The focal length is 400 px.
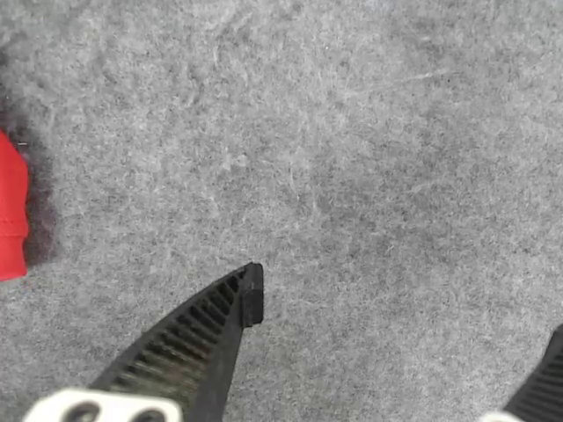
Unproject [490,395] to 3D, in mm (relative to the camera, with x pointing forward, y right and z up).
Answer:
(246, 124, -114)

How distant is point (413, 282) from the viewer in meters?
0.232

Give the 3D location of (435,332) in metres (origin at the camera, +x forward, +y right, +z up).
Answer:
(0.237, 0.087, -0.072)

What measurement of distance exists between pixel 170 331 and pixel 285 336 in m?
0.130

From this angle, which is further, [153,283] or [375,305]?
[375,305]

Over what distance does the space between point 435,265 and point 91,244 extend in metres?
0.188

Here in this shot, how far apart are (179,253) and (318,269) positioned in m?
0.075

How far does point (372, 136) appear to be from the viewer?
0.222 meters

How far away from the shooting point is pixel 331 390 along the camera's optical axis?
0.226 m

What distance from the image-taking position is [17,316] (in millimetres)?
193

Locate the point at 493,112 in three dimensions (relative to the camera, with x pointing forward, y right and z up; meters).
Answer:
(0.236, 0.120, 0.059)

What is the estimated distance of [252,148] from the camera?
0.689 ft

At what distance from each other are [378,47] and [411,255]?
0.389 ft

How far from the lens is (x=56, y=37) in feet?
0.621

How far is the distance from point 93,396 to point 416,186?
0.197m

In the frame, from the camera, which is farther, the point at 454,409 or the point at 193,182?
the point at 454,409

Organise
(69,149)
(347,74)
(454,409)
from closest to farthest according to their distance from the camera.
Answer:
(69,149)
(347,74)
(454,409)

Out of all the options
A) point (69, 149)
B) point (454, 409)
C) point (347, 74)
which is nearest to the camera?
point (69, 149)

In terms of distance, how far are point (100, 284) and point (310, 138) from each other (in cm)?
13.2

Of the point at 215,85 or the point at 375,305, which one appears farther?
the point at 375,305

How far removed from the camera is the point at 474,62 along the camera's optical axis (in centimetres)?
23.2

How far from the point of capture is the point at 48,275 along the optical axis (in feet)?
0.639

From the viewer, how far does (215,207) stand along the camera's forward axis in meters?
0.208
